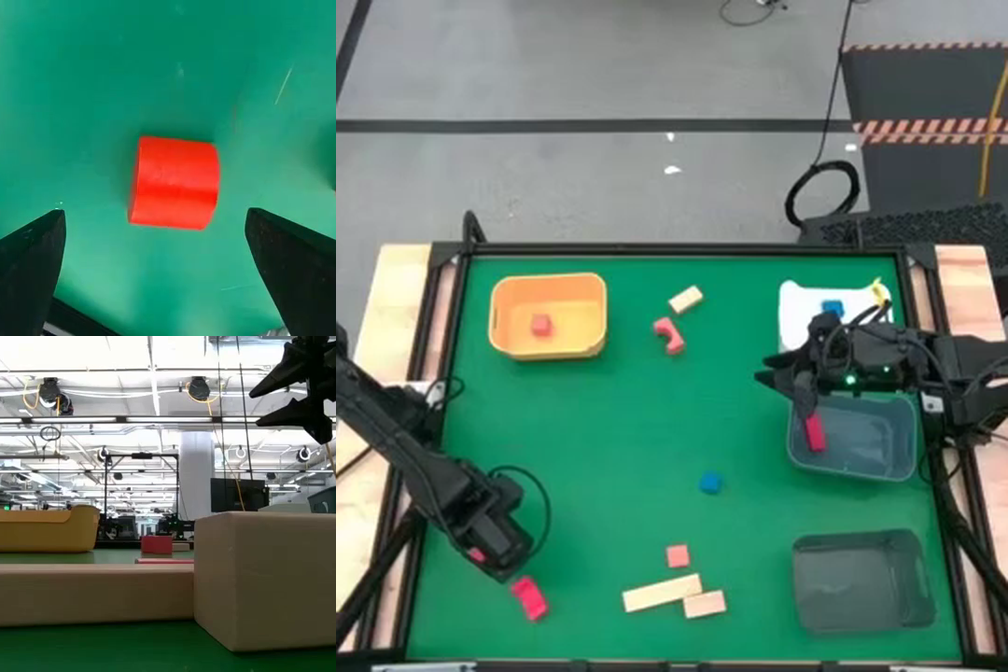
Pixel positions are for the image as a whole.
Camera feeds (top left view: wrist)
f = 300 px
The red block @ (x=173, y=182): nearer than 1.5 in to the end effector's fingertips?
yes
